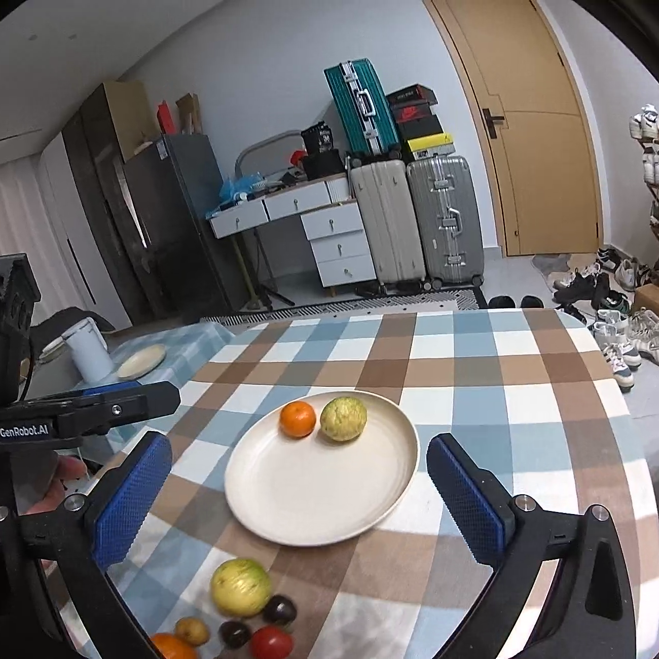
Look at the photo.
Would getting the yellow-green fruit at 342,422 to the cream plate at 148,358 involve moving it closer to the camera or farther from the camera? farther
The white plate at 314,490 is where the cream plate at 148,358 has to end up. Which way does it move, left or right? right
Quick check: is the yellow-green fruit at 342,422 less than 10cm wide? yep
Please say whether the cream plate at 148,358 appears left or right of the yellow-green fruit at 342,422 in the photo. left
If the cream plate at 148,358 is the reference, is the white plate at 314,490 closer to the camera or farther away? closer
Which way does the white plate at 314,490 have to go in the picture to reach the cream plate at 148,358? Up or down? up
